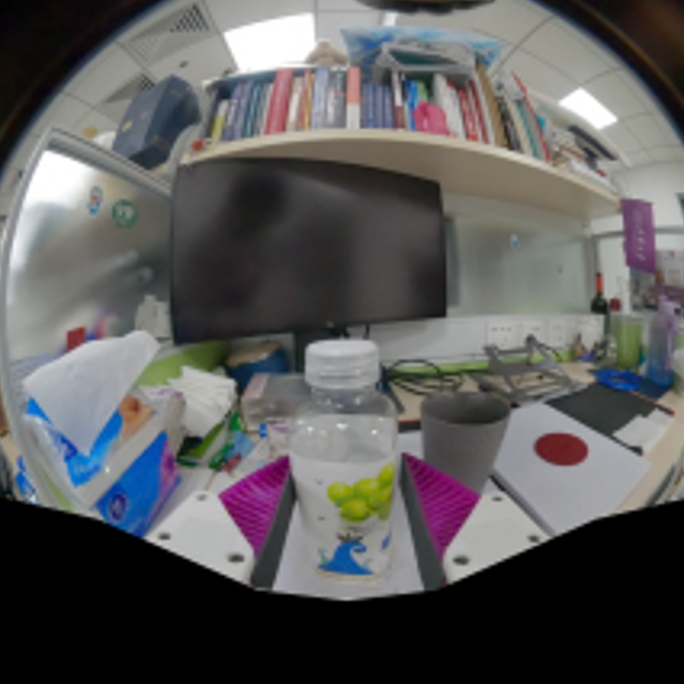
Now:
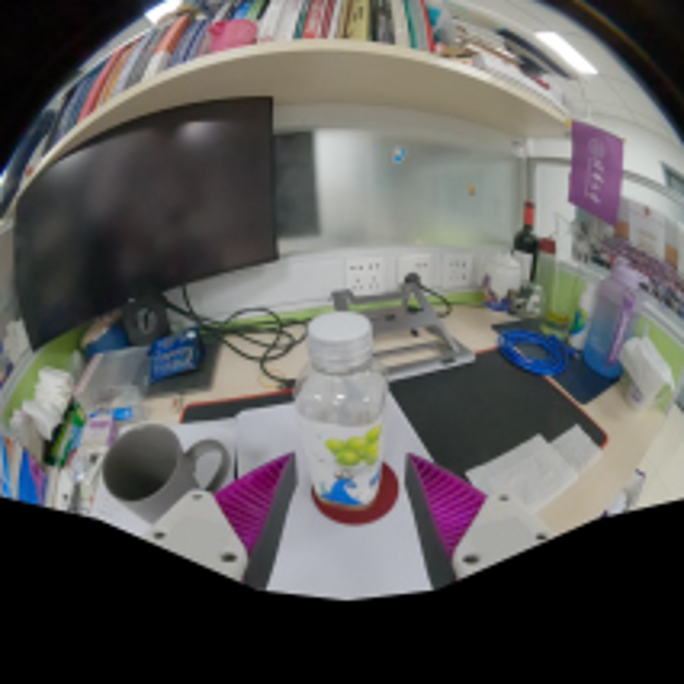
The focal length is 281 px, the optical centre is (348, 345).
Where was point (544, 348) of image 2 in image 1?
[624, 378]
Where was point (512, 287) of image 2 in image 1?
[596, 340]
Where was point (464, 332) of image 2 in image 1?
[573, 373]
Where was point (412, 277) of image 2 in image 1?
[531, 337]
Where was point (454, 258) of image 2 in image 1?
[555, 323]
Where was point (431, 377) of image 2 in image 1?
[567, 398]
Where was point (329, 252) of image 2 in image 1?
[474, 316]
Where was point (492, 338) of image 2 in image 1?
[591, 377]
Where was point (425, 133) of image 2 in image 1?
[529, 223]
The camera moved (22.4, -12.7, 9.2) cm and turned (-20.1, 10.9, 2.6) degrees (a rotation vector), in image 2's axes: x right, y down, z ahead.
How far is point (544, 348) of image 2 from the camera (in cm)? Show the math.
Same point in image 1: (624, 378)
Lens distortion: too large to triangulate
Estimated depth: about 46.6 cm
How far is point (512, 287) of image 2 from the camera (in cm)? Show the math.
Same point in image 1: (596, 340)
Lens distortion: too large to triangulate
Estimated depth: about 55.3 cm
